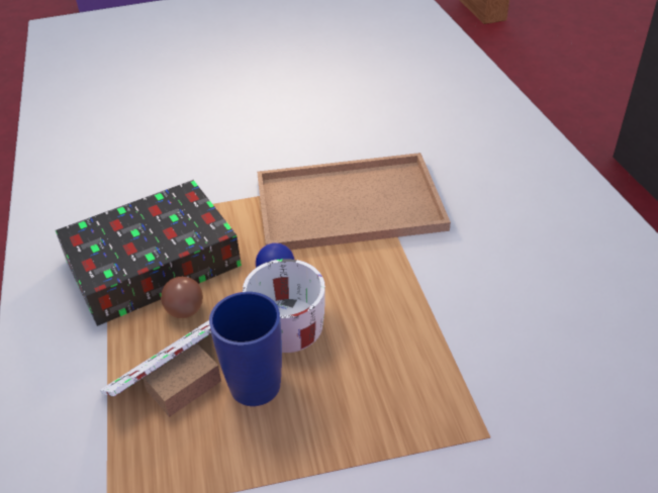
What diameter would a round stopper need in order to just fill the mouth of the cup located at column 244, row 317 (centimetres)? about 7.4 cm
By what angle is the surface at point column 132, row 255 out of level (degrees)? about 0 degrees
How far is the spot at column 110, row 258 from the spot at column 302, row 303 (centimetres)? about 27.3 cm
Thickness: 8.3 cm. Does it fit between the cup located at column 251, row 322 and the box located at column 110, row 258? yes
